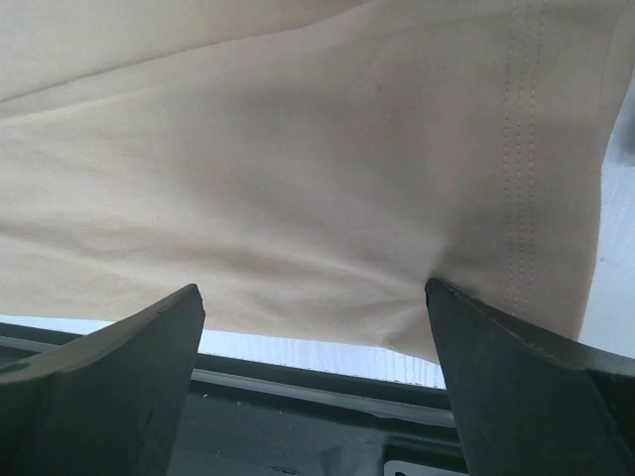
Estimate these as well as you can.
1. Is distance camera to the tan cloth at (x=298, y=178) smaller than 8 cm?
No
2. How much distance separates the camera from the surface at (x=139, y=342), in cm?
Roughly 10 cm
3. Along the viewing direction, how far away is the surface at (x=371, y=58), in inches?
Roughly 5 in
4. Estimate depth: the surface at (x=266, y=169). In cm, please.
Roughly 14 cm
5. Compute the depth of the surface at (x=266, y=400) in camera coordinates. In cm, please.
Roughly 24 cm
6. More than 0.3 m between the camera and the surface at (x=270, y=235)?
No
